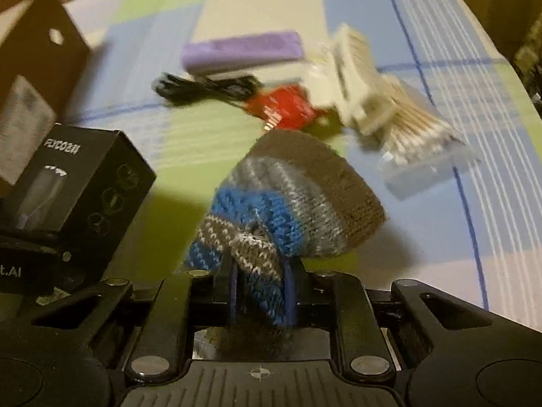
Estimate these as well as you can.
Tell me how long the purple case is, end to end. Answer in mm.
Tip to tip, the purple case measures about 112 millimeters.
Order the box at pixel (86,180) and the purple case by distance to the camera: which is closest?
Looking at the box at pixel (86,180) and the purple case, what sits nearer the lens is the box.
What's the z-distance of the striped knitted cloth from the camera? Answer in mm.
From the viewpoint of this photo, the striped knitted cloth is 129 millimeters away.
